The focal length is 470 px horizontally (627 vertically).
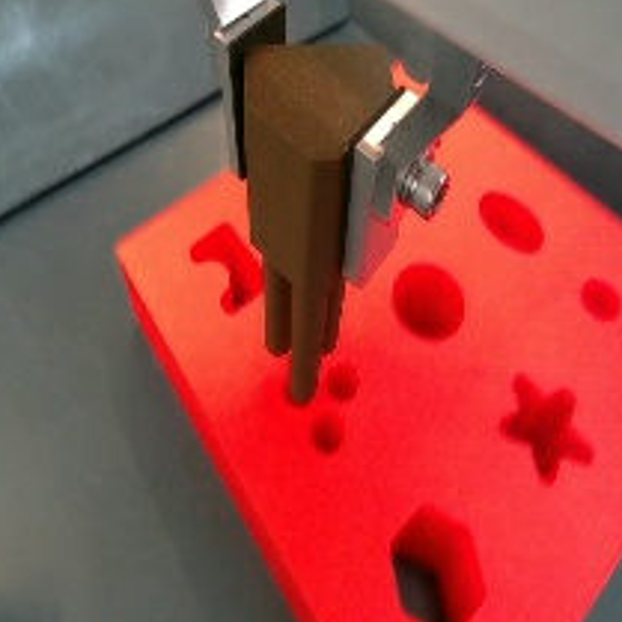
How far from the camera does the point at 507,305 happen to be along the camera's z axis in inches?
9.20

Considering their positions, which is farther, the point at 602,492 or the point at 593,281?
the point at 593,281

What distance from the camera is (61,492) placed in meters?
0.229

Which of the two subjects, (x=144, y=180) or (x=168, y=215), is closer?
(x=168, y=215)

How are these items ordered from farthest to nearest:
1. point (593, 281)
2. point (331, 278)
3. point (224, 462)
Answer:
1. point (593, 281)
2. point (224, 462)
3. point (331, 278)

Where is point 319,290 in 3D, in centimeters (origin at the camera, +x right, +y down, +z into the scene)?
(0.2, -0.5, 14.0)

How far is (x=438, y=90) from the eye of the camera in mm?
105

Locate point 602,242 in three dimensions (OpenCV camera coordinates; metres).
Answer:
(0.156, -0.028, 0.256)

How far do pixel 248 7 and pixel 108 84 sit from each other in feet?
0.854

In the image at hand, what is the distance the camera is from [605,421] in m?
0.207

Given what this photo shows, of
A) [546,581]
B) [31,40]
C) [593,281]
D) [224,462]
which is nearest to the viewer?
[546,581]

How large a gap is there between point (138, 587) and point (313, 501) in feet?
0.310

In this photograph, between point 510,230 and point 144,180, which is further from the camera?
point 144,180

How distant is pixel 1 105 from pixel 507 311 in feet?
1.099

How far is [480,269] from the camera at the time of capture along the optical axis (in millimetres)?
244

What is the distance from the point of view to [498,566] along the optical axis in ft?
0.583

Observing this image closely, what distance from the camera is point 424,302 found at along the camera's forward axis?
0.254 meters

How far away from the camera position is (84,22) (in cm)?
32.9

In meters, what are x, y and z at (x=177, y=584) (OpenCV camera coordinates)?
(-0.062, 0.096, 0.213)

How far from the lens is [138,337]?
272 mm

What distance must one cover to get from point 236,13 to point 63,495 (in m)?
0.198

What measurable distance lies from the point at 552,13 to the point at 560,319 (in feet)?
0.632

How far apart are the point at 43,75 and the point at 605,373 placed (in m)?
0.370
